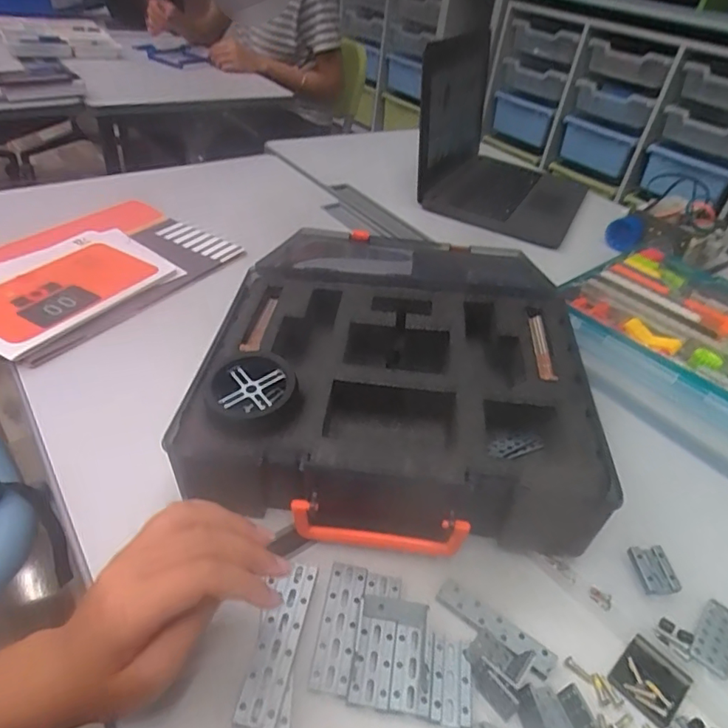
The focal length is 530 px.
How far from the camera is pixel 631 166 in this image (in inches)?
74.77

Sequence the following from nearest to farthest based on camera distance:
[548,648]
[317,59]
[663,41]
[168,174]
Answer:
[548,648] < [168,174] < [317,59] < [663,41]

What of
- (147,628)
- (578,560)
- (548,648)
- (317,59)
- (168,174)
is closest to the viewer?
(147,628)

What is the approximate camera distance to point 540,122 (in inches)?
85.06

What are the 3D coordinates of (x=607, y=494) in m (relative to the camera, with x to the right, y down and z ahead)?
(0.157, 0.084, 0.344)

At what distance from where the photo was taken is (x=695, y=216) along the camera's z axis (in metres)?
0.79

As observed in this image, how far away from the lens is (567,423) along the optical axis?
1.278ft

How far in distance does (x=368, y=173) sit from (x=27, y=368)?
88.2 centimetres

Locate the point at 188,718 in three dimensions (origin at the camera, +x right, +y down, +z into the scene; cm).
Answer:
(-9.6, 19.5, 29.2)

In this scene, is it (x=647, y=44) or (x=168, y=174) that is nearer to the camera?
(x=168, y=174)

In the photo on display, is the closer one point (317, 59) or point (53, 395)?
point (53, 395)

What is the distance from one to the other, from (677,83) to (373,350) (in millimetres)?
1843

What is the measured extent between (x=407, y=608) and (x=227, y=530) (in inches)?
5.36

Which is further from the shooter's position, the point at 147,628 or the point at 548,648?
the point at 548,648

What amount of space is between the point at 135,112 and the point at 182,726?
4.108 feet

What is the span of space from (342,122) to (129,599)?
1745 mm

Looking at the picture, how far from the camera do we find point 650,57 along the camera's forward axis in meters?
1.77

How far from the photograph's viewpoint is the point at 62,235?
649 millimetres

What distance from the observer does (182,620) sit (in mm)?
261

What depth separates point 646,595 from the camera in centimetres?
36.8

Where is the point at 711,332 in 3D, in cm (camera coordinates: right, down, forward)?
(38.7, -3.5, 59.1)

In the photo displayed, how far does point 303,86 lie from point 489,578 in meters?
1.54

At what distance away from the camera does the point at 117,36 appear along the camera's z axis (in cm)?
163.7
